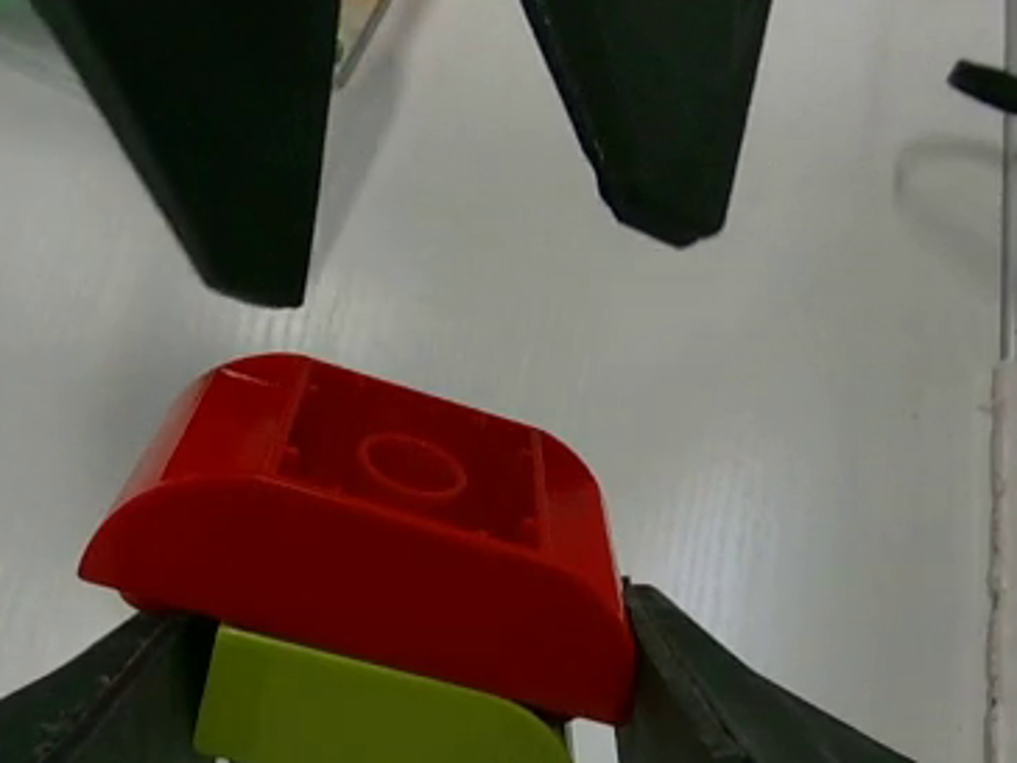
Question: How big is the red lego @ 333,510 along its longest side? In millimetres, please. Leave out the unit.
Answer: 55

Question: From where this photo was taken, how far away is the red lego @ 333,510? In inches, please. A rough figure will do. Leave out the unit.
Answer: 5

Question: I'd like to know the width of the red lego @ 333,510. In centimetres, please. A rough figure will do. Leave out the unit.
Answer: 3

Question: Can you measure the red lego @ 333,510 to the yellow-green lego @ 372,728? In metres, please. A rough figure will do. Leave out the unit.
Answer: 0.03

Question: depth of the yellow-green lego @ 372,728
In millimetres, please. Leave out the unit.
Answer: 129

